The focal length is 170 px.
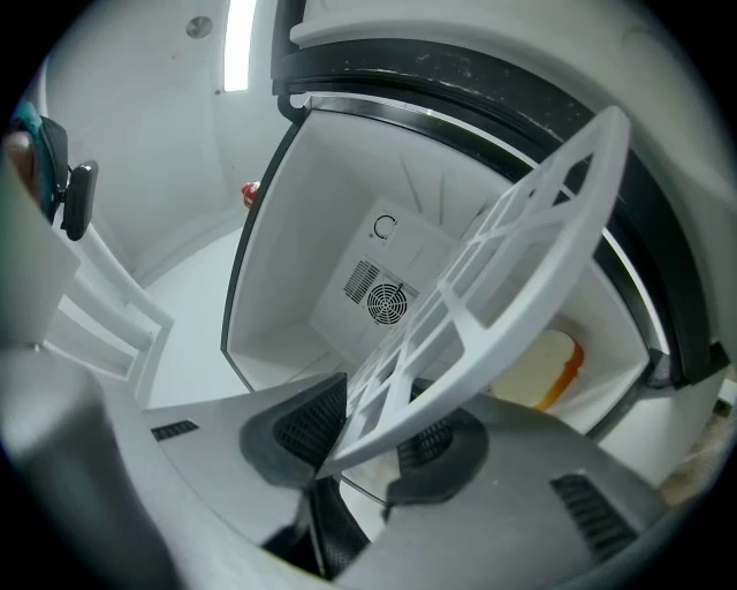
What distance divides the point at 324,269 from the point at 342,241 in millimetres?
66

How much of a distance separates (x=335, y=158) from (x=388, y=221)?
6.10 inches

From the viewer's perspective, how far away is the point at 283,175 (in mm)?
154

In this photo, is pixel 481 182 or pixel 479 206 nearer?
pixel 481 182

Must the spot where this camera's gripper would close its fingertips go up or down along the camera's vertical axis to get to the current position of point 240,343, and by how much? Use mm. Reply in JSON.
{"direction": "down", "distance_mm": 36}

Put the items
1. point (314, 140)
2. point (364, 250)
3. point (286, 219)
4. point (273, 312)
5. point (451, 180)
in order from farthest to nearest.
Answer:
point (364, 250) → point (273, 312) → point (286, 219) → point (314, 140) → point (451, 180)

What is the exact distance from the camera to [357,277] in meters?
0.355

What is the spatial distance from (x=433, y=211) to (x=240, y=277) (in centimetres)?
27.3

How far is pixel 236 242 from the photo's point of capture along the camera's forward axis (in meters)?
1.123

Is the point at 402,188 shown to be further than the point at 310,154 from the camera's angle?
Yes

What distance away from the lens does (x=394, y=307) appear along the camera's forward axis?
1.043ft

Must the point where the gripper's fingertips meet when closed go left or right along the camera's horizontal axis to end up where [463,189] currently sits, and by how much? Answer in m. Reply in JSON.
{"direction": "right", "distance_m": 0.083}

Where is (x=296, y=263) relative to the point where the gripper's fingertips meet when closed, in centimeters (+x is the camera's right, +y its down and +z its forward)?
(-10.9, -10.0, 15.7)

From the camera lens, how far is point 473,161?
0.277 ft

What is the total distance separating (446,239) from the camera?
0.280m

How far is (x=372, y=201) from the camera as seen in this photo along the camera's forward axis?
1.005 ft

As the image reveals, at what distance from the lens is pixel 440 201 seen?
171mm

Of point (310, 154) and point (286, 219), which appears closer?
point (310, 154)

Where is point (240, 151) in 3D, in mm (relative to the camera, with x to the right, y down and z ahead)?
(-1401, -1532, 1309)

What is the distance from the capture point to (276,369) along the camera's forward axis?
0.898 ft

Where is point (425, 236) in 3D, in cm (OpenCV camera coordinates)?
(10.0, -9.9, 29.3)

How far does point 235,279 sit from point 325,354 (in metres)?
0.243

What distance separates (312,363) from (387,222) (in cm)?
31.4

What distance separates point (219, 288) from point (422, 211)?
120.6 centimetres

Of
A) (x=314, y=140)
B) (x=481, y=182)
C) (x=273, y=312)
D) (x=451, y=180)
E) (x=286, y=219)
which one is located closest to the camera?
(x=481, y=182)

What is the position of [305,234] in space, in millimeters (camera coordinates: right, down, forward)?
(-93, -85, 239)

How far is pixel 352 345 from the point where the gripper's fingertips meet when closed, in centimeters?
28.6
